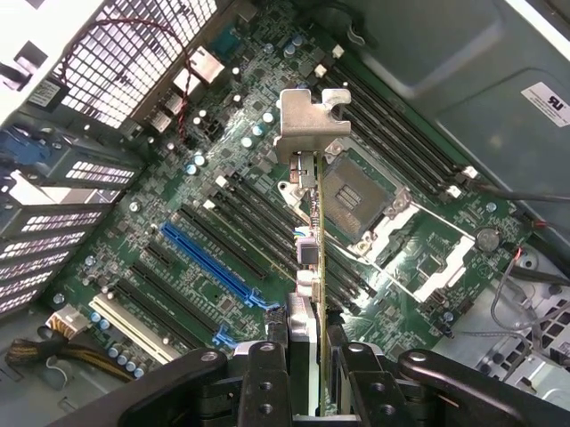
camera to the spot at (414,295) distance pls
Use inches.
9.9 in

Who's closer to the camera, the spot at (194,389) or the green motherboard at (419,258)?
the spot at (194,389)

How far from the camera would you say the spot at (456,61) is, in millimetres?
214 mm

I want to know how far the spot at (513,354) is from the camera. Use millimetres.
311 mm

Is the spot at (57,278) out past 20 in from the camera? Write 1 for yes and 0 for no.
0

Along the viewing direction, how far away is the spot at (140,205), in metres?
0.289 m

